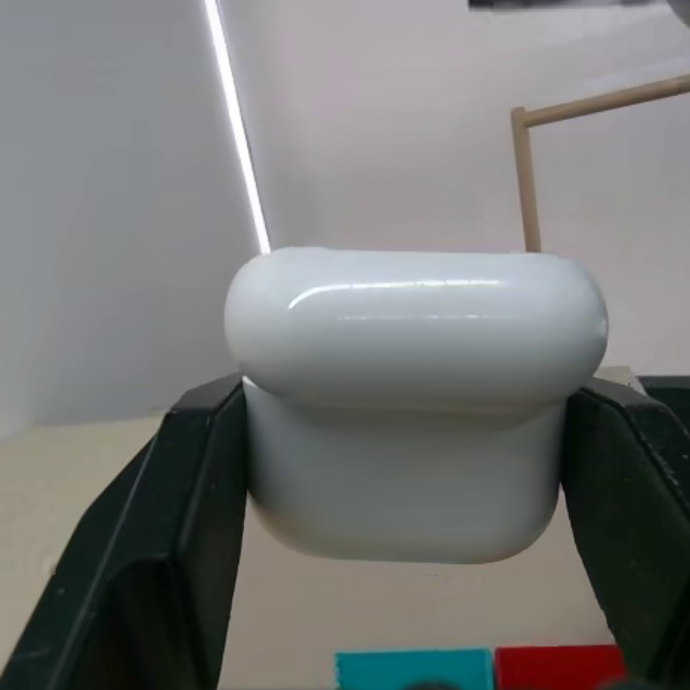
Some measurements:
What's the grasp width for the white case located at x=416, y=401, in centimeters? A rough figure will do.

5

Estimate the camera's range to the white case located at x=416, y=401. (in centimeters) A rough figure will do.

8

